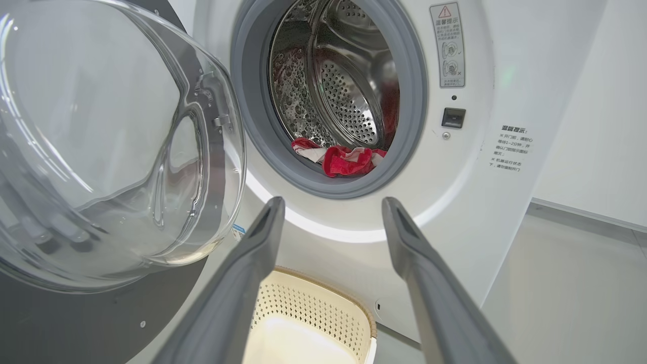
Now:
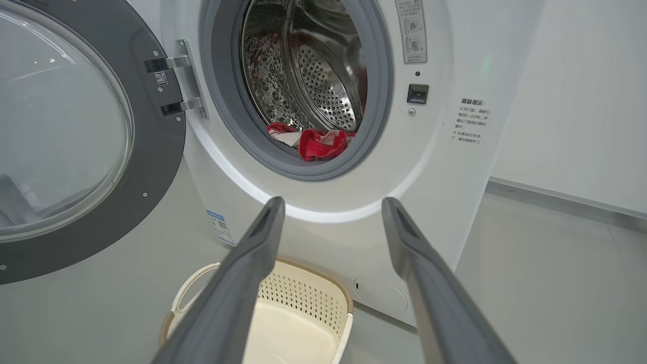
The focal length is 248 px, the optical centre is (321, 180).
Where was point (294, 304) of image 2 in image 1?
[313, 322]
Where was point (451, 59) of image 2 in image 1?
[492, 85]
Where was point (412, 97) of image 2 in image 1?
[447, 120]
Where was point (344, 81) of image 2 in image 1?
[367, 95]
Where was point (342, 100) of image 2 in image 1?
[364, 114]
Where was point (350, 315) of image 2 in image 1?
[373, 340]
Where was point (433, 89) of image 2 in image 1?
[470, 114]
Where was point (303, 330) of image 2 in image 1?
[322, 349]
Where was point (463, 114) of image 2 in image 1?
[503, 140]
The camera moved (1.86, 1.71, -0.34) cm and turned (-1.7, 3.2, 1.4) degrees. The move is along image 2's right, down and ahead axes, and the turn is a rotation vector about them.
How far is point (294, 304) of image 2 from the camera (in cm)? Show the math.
Same point in image 1: (313, 322)
Lens distortion: small
With the camera's turn undone = (313, 322) rotated by (1.7, -3.2, -1.4) degrees = (303, 313)
Parallax in x = 303 - 294 = 9 px, too small to triangulate
Depth: about 51.6 cm
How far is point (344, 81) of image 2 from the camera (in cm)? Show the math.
Same point in image 1: (367, 95)
Lens distortion: small
With the camera's turn undone = (367, 95) rotated by (1.7, -3.2, -1.4) degrees = (351, 87)
Parallax in x = 351 - 344 = 7 px, too small to triangulate
Depth: about 68.9 cm
